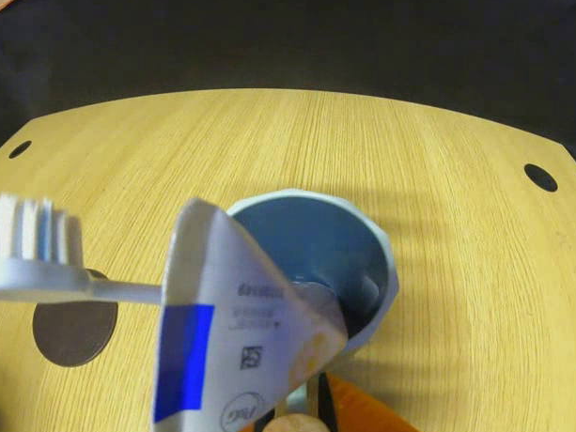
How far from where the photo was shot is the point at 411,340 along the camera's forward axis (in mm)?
180

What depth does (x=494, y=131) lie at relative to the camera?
1.231ft

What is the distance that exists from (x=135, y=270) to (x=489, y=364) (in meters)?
0.295

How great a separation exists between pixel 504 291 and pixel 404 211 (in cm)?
12.2

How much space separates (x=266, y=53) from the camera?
371 mm

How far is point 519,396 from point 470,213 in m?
0.197

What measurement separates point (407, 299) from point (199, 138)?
11.87 inches

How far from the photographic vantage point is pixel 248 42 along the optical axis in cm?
35.4

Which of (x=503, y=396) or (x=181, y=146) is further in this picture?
(x=181, y=146)

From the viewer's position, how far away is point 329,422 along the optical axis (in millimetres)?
90

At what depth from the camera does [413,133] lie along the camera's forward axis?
350mm

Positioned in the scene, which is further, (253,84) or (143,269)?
(253,84)

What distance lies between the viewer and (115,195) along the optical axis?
29.1 cm

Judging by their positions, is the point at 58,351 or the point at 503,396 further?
the point at 58,351

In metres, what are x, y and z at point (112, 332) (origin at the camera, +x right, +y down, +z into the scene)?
(-0.138, 0.098, 0.189)

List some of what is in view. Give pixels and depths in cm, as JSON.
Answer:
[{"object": "bench", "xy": [486, 300], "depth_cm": 19.6}]

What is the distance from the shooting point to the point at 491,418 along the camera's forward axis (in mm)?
130

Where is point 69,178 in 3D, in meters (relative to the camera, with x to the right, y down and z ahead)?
(-0.288, -0.066, 0.321)
